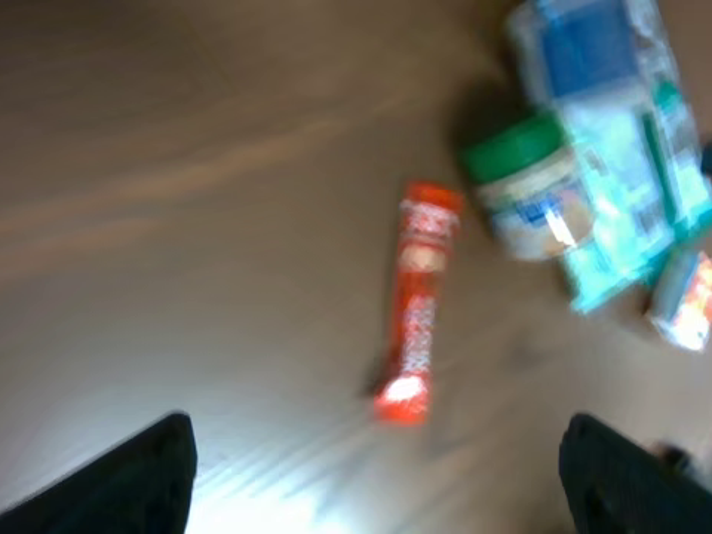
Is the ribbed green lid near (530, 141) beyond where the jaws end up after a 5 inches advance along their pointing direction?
yep

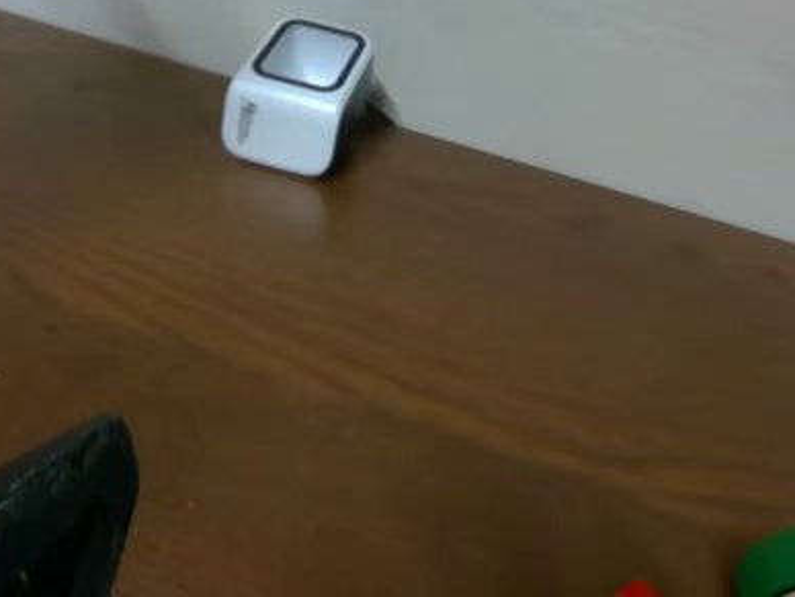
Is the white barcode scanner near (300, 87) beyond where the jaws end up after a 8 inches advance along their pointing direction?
yep

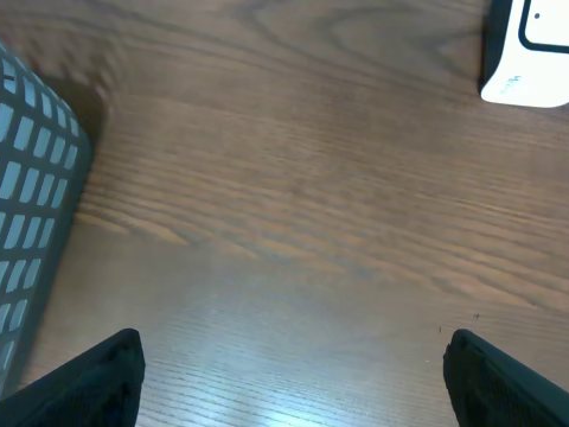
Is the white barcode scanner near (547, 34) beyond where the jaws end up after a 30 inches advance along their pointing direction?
nope

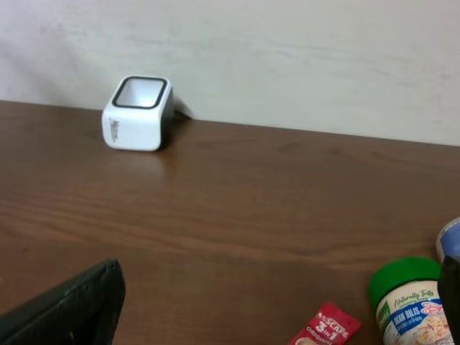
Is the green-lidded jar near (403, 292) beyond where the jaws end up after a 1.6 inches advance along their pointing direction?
yep

